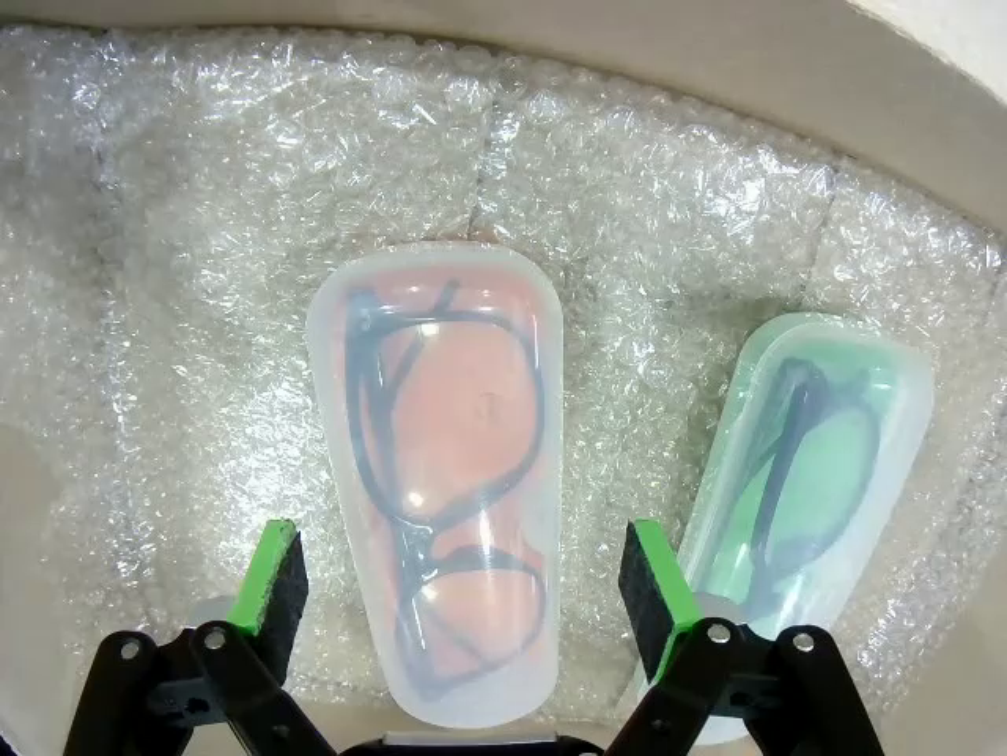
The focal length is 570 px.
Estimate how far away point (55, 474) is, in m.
0.148
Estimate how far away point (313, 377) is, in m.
0.162
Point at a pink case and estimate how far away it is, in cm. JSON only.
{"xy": [449, 473], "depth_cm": 16.3}
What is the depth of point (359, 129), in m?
0.136
